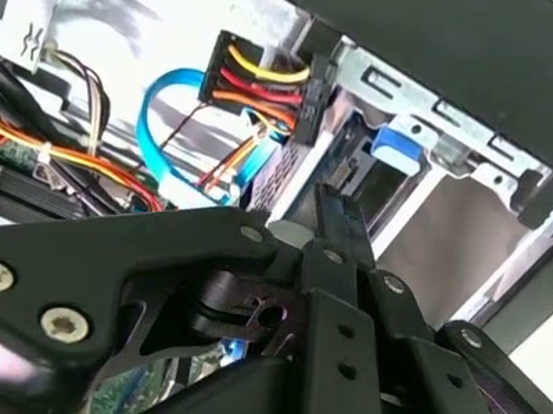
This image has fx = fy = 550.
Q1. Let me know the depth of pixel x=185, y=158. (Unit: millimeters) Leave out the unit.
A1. 359

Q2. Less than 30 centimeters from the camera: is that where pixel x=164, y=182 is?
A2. yep

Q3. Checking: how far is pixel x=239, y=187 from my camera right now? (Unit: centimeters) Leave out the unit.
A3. 28.3

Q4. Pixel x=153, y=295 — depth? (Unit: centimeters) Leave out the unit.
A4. 9.8

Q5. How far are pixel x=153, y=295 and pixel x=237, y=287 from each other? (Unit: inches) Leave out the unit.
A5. 0.8

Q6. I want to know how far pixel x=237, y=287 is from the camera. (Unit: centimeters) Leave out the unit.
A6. 11.2

